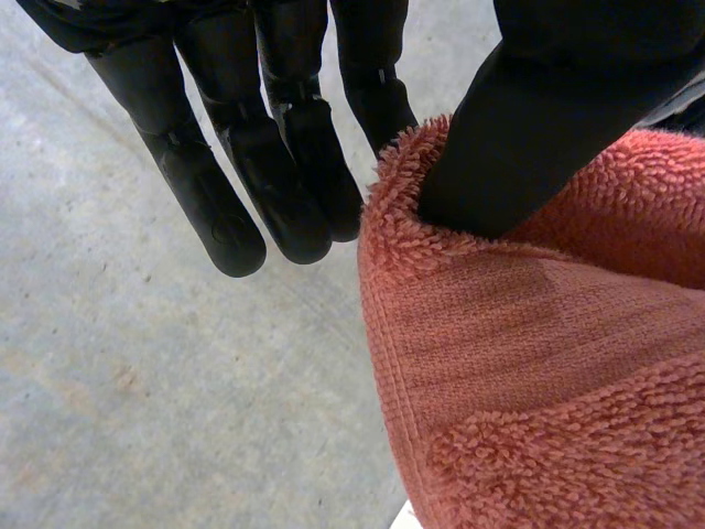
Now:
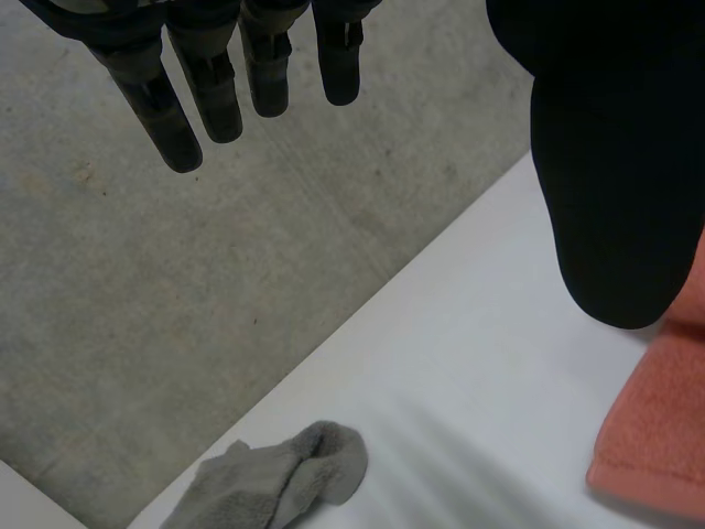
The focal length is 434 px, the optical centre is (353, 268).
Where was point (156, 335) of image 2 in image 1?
out of view
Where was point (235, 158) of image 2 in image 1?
[271, 329]
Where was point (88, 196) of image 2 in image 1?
[132, 401]
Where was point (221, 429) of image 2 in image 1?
out of view
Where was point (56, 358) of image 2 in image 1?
out of view
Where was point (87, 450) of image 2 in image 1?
out of view
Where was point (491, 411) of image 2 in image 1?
out of view
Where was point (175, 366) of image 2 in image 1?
out of view
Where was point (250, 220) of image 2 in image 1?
[297, 390]
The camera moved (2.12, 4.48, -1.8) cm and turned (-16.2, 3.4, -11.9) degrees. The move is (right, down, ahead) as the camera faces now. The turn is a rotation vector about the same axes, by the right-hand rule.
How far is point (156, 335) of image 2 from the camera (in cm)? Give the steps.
Same point in image 1: out of view, so can't triangulate
Depth ≈ 62.3 cm
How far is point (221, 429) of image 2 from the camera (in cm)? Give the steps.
Same point in image 1: out of view, so can't triangulate
Depth ≈ 66.0 cm
